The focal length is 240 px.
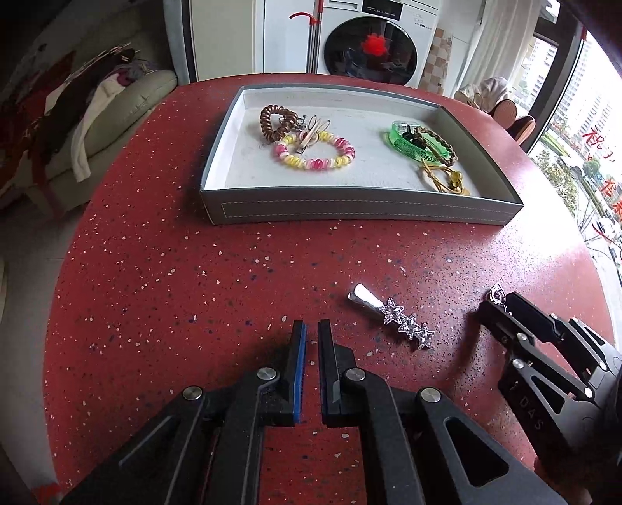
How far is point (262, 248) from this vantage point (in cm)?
16.1

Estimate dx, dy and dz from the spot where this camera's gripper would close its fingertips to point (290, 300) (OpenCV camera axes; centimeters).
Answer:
(-1.4, -1.4, 1.4)

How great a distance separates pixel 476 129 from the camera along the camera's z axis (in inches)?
12.99

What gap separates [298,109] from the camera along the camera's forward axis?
263 mm

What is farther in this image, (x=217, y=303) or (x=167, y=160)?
(x=167, y=160)

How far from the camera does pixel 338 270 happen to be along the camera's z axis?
15.7 centimetres

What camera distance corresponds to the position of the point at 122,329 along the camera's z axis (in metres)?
0.12

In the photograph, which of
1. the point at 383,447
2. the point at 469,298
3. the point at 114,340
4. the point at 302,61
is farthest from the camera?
the point at 302,61

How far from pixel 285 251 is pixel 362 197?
0.06 metres

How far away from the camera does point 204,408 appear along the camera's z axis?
6.1cm

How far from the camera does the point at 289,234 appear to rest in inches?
6.63

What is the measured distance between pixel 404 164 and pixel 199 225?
201mm

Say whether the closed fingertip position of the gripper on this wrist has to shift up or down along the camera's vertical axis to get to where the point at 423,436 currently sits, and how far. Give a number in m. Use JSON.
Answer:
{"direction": "down", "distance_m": 0.016}

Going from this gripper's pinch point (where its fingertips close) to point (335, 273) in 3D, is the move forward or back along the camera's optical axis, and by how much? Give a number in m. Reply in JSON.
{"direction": "forward", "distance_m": 0.026}

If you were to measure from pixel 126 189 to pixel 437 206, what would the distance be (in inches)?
11.70

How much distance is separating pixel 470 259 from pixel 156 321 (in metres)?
0.24

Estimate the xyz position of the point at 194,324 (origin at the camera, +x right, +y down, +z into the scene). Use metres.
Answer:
(-0.073, 0.036, 0.132)

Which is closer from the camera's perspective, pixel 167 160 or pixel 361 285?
pixel 361 285

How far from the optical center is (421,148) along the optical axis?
0.22 metres

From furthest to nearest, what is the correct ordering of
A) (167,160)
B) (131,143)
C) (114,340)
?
(131,143) > (167,160) > (114,340)

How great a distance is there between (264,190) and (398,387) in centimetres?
14.4

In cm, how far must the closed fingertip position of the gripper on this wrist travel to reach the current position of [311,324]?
0.8

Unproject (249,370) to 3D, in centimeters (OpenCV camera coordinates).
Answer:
(-3.6, 5.9, 12.3)

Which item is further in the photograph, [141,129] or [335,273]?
[141,129]

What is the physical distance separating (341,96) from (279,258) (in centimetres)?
25.2

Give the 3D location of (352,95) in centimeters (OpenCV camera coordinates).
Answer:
(5.3, -22.9, 26.1)

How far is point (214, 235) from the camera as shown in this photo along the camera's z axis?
0.16m
